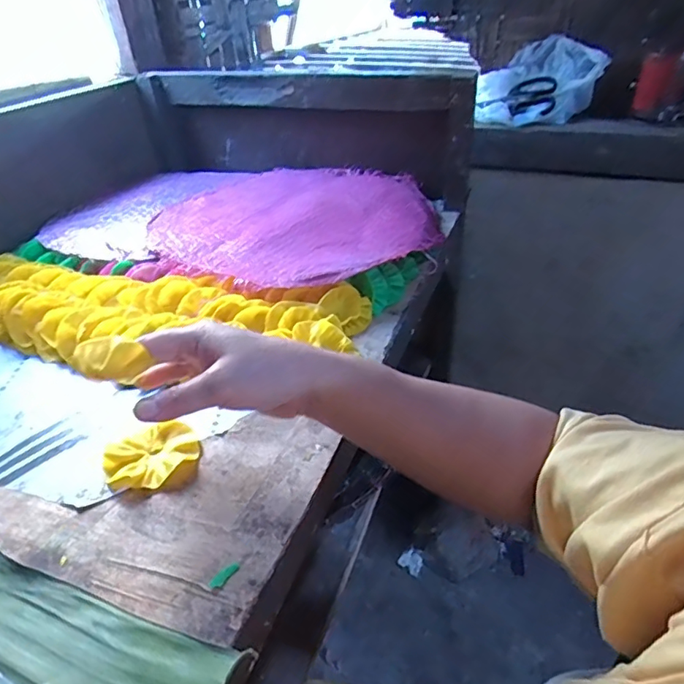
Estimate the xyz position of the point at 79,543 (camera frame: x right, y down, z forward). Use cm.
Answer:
(-17.7, 13.5, 34.9)

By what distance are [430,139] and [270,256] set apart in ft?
1.062

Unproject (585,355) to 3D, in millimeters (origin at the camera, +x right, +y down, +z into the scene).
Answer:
(445, 25, 948)

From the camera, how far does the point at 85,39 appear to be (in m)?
0.980

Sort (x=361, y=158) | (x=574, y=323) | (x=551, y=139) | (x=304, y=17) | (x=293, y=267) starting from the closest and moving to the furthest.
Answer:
(x=293, y=267), (x=551, y=139), (x=361, y=158), (x=574, y=323), (x=304, y=17)

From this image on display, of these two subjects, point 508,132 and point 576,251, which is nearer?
point 508,132

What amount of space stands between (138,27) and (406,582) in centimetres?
123.7

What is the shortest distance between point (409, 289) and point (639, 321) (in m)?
0.506

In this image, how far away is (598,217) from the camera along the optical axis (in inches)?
31.71

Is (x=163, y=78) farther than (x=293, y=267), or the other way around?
(x=163, y=78)

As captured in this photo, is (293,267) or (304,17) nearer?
(293,267)

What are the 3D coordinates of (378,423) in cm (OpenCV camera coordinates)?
(2.5, 5.4, 34.7)

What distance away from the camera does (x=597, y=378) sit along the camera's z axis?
0.942 meters

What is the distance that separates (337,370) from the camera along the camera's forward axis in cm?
33.1

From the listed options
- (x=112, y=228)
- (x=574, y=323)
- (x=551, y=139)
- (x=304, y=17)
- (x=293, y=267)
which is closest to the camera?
(x=293, y=267)

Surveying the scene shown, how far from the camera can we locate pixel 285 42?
1.434 meters

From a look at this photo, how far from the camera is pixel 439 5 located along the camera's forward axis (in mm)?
805

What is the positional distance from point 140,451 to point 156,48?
94.1 centimetres

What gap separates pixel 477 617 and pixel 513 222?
0.764 m

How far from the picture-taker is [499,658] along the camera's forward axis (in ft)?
3.191

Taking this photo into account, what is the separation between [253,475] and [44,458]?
6.79 inches

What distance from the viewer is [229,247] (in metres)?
0.613

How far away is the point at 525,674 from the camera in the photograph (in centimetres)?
94.4
